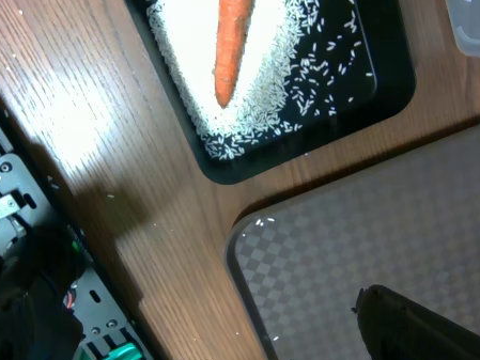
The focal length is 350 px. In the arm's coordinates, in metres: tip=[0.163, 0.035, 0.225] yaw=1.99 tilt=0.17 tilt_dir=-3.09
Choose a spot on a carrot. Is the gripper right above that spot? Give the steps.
Carrot: at (226, 69)
Going straight down, the gripper lands at: (177, 143)
Offset right in the picture ~ 0.039 m
Offset up in the picture ~ 0.066 m
Picture right, in the arm's axes = (cos(yaw), sin(yaw)) = (cos(1.99), sin(1.99)) = (-0.407, 0.913)
Picture up, in the arm's axes = (-sin(yaw), cos(yaw)) = (-0.913, -0.407)
Move = offset right * picture right + offset up * picture up = 0.039 * (-0.407, 0.913) + 0.066 * (-0.913, -0.407) = (-0.076, 0.009) m
Goal = tip + move = (0.163, 0.035) + (-0.076, 0.009) = (0.087, 0.044) m
Length of the move = sqrt((-0.076)**2 + 0.009**2) = 0.077 m
Lined up (within 0.02 m)? 0.077 >= 0.02, so no
